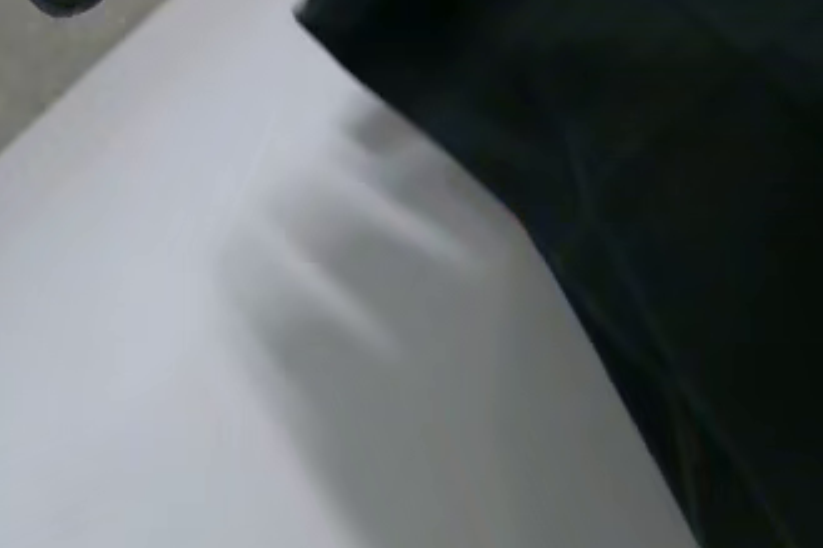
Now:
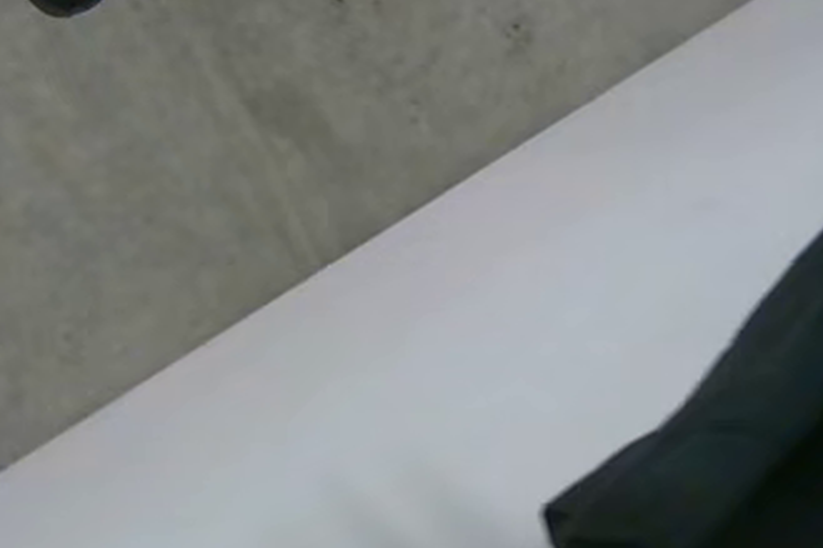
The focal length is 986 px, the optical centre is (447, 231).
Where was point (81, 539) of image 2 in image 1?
[158, 110]
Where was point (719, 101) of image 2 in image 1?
out of view
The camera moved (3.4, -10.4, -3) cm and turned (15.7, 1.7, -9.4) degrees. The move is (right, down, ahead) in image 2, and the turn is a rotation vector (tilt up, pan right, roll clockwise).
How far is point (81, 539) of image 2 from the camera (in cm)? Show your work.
Same point in image 1: (158, 110)
Lens distortion: small
Without the rotation = (158, 110) rotated by (-15.7, -1.7, 9.4) degrees = (128, 332)
Shift in y = 332 - 539 = -207 px
Pixels from centre = 332 - 231 = 101 px
Depth = (focal length * move down - pixels from centre * move ahead) / shift = (986 * (-10.4) - 101 * (-3)) / (-207) = (-10254.4 - (-303)) / (-207) = -9951.4 / (-207) = 48.1 cm
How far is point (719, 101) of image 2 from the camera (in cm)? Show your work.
Same point in image 1: out of view, so can't triangulate
Depth ~ 62.8 cm
